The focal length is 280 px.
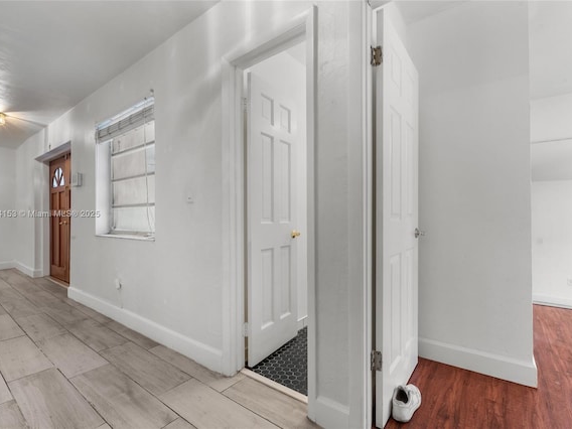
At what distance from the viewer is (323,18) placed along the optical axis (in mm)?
1414

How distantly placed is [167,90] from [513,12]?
8.28 ft

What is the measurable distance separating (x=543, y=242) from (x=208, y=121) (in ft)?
12.9

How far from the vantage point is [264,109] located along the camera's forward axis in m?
2.07

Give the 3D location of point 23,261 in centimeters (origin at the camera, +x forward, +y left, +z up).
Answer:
(548, 501, -90)

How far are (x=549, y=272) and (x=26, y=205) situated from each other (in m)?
8.19

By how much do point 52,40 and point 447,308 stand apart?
373 centimetres

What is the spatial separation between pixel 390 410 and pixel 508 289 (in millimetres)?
1123

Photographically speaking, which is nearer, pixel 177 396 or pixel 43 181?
pixel 177 396

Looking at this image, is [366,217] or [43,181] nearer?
[366,217]

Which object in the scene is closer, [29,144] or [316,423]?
[316,423]

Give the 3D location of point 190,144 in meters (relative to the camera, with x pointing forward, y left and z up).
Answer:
(2.12, 0.71, 0.53)

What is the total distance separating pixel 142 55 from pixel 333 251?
2476mm

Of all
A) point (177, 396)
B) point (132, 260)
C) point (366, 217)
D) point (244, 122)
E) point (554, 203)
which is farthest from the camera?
point (554, 203)

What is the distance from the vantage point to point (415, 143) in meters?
1.93

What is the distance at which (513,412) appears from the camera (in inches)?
57.8

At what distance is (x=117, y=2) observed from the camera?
6.28ft

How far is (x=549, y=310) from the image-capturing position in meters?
2.92

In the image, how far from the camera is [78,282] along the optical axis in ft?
11.6

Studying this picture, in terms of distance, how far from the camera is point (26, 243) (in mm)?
5336

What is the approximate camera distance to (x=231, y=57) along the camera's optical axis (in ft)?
6.00

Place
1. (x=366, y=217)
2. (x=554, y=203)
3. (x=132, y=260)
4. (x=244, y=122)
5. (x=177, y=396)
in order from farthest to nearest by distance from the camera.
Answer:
(x=554, y=203), (x=132, y=260), (x=244, y=122), (x=177, y=396), (x=366, y=217)

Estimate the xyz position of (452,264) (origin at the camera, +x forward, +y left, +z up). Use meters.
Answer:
(2.01, -1.22, -0.36)
